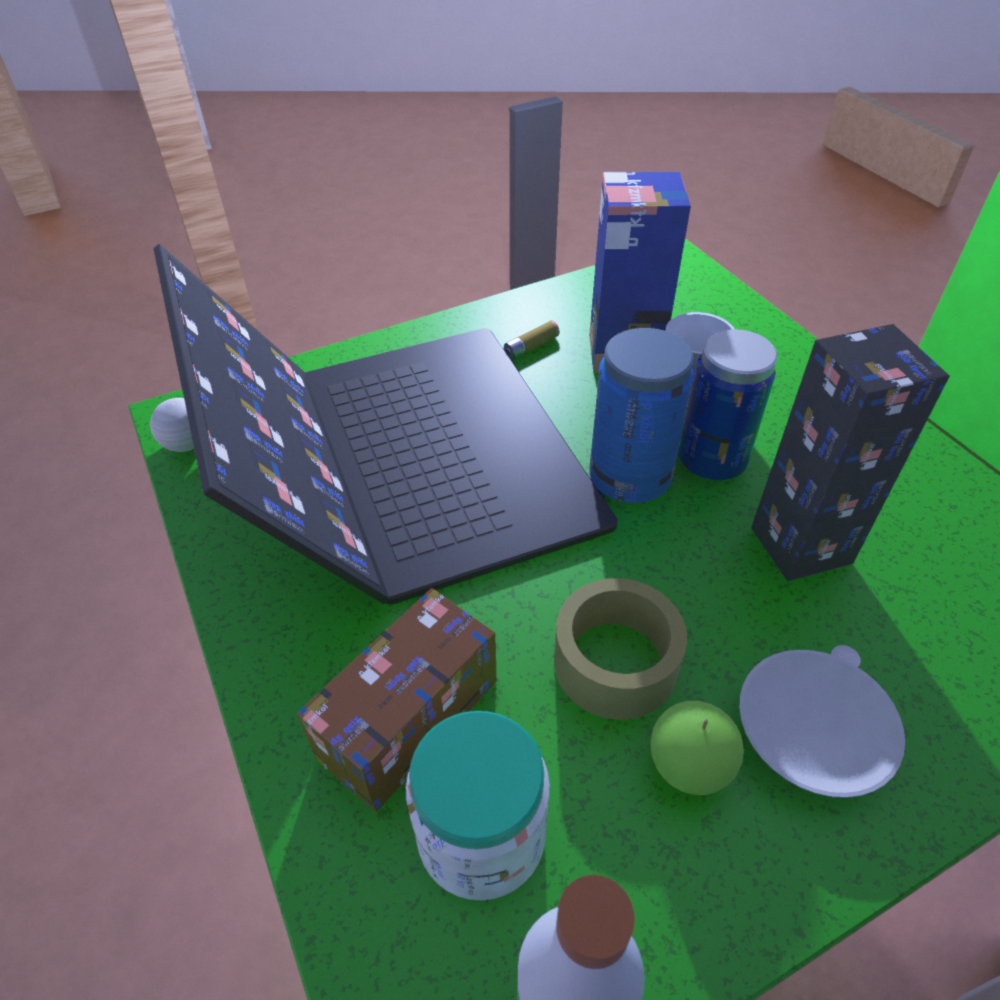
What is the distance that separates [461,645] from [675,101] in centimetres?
337.3

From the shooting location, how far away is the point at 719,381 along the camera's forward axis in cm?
70.0

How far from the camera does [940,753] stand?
0.592m

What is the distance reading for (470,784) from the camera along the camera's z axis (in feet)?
1.556

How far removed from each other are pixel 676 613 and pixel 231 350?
17.91 inches

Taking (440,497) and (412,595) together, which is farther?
(440,497)

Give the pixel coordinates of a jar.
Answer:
[727,403]

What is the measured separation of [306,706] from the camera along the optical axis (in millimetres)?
544

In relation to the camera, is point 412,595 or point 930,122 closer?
point 412,595

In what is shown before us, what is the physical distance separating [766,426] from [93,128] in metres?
3.384

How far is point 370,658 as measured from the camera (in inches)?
22.41

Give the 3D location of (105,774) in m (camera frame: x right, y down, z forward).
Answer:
(-0.689, 0.479, 1.384)

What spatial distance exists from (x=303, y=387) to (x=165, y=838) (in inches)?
35.02

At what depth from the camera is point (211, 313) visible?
0.737 m

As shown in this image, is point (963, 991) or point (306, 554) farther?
point (963, 991)

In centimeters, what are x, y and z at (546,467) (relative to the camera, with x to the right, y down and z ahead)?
(4.6, -3.2, 78.3)

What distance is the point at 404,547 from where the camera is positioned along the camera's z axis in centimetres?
71.5

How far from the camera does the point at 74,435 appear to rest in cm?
197.5
